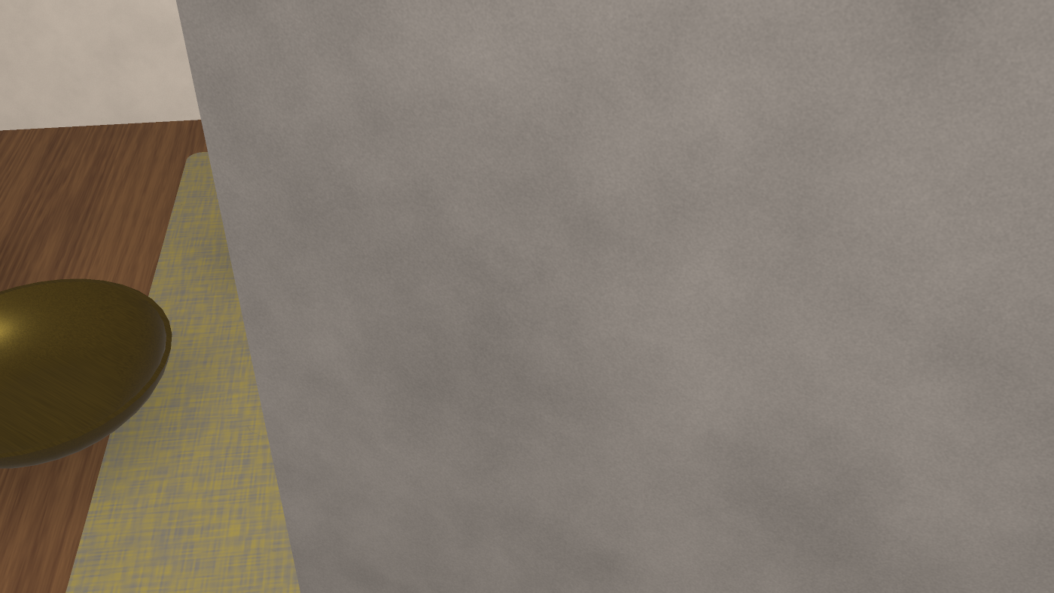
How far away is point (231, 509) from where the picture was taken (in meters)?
0.52

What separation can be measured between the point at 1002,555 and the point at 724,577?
0.256ft

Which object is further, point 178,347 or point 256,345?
point 178,347

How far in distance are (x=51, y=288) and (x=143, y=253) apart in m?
0.09

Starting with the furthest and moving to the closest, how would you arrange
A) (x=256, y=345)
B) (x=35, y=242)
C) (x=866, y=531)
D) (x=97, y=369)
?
(x=35, y=242) > (x=97, y=369) > (x=256, y=345) > (x=866, y=531)

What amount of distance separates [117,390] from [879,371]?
459mm

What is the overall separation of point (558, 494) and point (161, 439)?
31.6 centimetres

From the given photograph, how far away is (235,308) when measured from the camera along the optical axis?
2.105 feet

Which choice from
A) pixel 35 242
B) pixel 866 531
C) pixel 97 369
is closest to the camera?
pixel 866 531

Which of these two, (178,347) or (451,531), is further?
(178,347)

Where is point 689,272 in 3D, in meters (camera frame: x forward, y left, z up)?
(0.246, -0.038, 0.006)

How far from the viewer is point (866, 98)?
0.20 metres

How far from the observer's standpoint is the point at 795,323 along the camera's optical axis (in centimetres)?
24.2

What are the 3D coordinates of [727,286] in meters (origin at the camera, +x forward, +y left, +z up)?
(0.243, -0.047, 0.002)

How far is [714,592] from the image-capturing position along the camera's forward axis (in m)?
0.31

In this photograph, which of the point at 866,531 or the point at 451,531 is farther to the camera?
the point at 451,531

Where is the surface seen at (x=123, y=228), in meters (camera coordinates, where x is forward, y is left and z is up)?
(0.715, 0.278, 0.047)

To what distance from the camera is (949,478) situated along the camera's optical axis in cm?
24.9

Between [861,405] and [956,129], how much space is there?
75mm

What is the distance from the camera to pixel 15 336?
0.60 m

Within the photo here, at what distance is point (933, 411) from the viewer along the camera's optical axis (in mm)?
240

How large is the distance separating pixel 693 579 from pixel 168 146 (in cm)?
62.8

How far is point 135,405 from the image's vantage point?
528 mm
